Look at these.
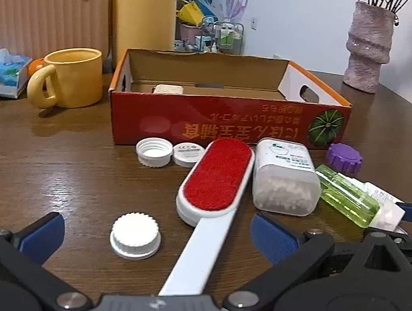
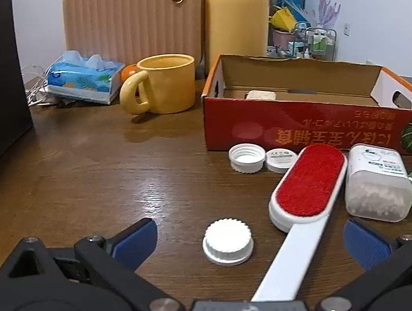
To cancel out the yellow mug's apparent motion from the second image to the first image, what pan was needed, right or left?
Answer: left
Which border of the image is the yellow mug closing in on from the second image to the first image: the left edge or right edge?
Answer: left edge
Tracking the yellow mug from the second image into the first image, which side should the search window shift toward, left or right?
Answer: left
